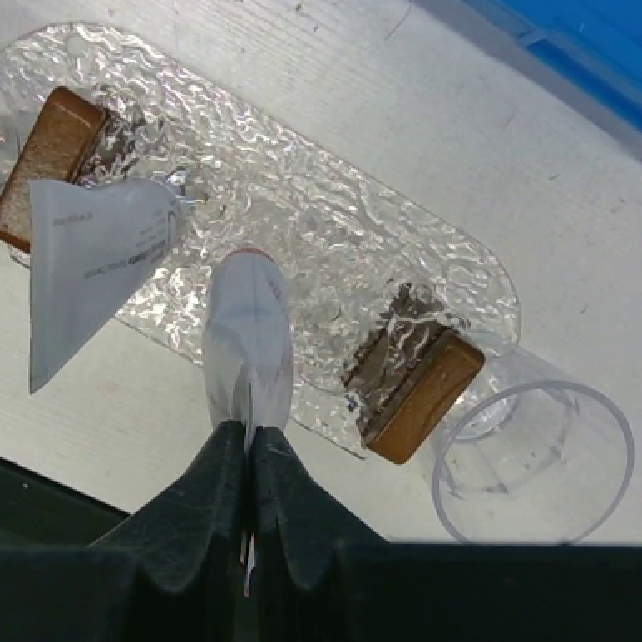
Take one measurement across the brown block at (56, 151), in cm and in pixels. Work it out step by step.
Real span ~ 5.8 cm
Endpoints: (10, 244), (82, 100)
Apparent span = sqrt((82 - 10)**2 + (244 - 100)**2) = 161 px
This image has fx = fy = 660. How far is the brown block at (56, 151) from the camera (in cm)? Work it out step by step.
Distance = focal length * real span / apparent span = 660 * 5.8 / 161 = 23.8 cm
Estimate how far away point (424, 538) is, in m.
0.388
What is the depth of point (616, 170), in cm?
31.3
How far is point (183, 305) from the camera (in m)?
0.332
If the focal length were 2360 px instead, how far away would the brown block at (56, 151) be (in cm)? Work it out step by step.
Distance = focal length * real span / apparent span = 2360 * 5.8 / 161 = 85.0 cm
